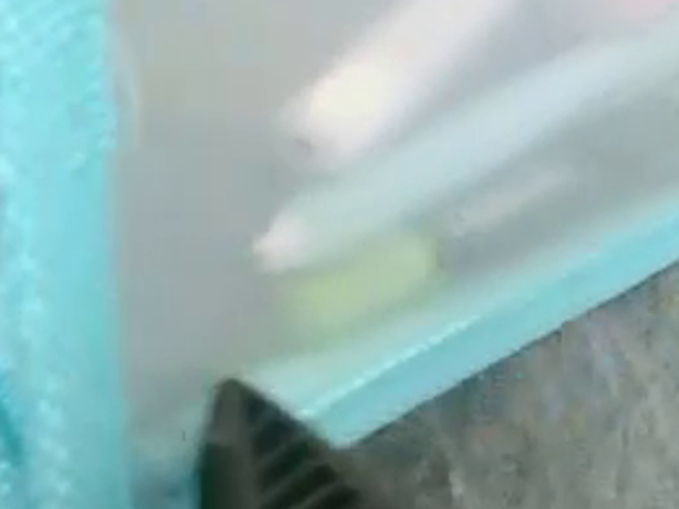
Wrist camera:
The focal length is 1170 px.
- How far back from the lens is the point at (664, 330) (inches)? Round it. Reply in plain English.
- The camera is separated from the point at (664, 330) by 9 in.
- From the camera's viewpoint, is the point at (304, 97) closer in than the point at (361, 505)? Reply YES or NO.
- NO
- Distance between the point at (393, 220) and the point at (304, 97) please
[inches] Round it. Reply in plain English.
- The estimated distance from the point at (304, 97) to the point at (393, 220) is 1 in.
